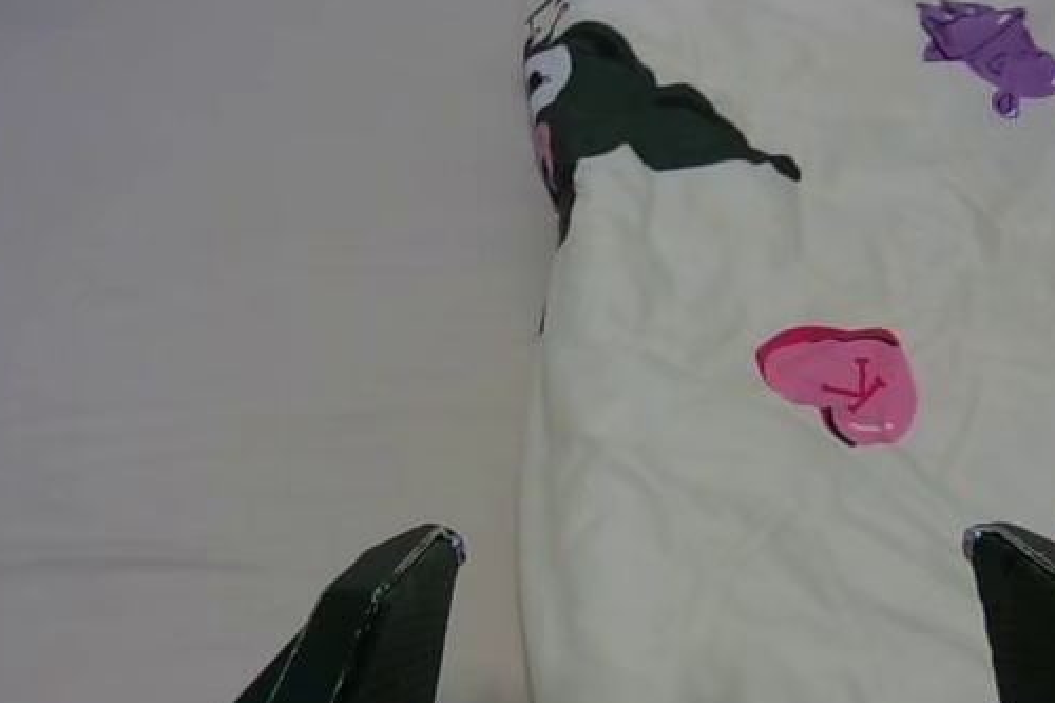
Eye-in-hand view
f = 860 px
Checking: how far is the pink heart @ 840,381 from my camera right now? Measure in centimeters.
37.0 centimeters.
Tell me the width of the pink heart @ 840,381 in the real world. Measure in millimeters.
65 millimeters.
